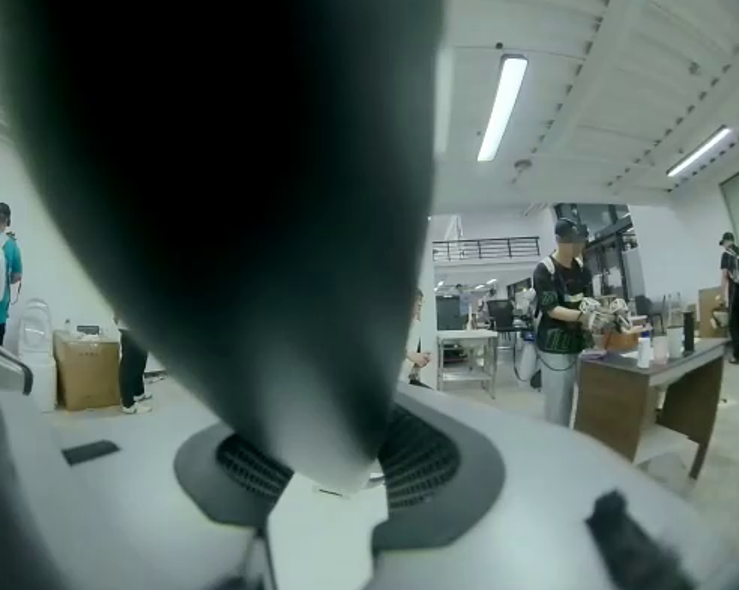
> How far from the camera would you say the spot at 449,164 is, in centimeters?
265.2 centimeters
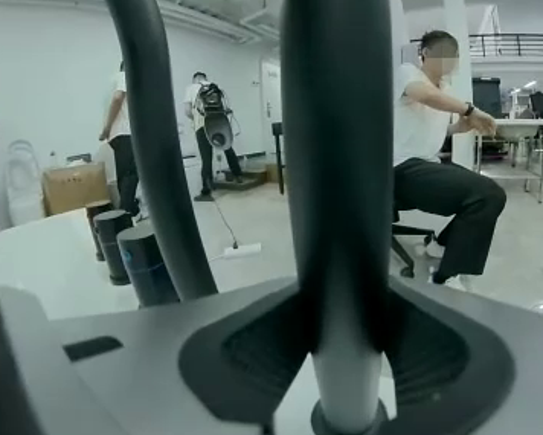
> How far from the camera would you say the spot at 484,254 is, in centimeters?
66.8 centimeters
